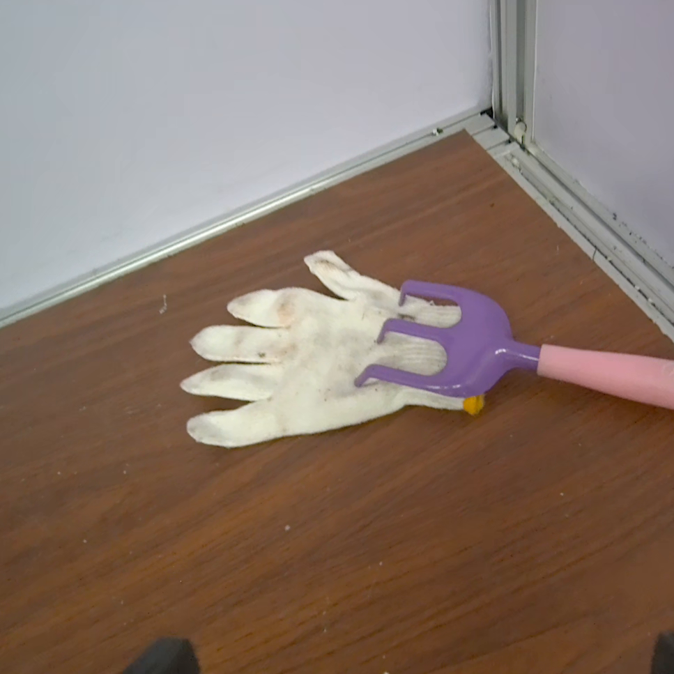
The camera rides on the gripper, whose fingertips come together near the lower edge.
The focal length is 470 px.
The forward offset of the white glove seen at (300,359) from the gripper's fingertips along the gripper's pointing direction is 22.8cm.
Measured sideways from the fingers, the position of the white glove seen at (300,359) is 7.3cm left.
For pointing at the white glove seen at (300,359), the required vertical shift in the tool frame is down.
